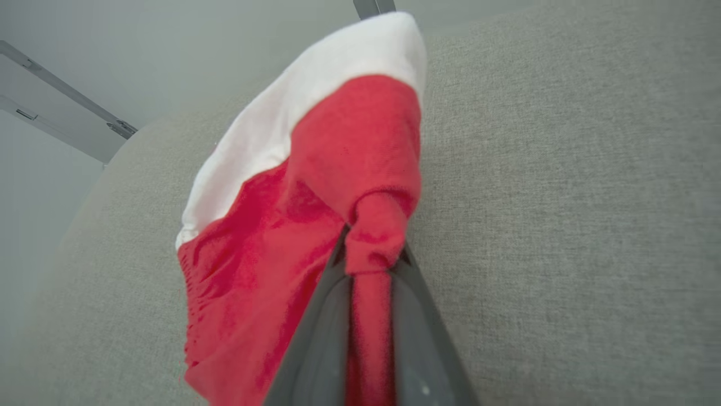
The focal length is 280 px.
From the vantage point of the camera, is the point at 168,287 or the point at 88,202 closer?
the point at 168,287

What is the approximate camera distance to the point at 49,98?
32.69 inches

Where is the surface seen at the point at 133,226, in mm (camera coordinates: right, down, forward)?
(-248, 27, 300)

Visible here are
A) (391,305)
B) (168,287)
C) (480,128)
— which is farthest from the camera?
(168,287)

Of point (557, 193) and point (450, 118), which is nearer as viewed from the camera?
point (557, 193)

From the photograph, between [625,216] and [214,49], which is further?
[214,49]

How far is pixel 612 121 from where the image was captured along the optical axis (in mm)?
148

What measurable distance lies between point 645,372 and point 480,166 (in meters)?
0.12

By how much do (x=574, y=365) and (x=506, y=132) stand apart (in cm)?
12.6

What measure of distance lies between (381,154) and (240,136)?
92mm

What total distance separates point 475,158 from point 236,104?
0.984 ft

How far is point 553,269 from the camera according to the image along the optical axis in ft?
0.42

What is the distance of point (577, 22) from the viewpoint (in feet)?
0.65

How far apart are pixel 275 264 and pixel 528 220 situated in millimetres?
128

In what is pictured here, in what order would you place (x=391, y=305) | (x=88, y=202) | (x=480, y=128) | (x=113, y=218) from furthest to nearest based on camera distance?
(x=88, y=202), (x=113, y=218), (x=480, y=128), (x=391, y=305)

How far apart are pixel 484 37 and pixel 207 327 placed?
28.9cm

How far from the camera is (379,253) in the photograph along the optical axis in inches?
2.95

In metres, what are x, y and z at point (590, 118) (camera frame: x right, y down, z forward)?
(0.132, -0.048, 0.153)

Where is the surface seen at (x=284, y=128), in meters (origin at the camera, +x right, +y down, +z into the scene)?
(-0.035, -0.035, 0.132)

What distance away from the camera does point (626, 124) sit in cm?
14.4

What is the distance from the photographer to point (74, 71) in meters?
0.80

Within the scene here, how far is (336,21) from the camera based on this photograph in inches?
21.68

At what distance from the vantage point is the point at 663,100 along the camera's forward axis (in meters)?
0.14
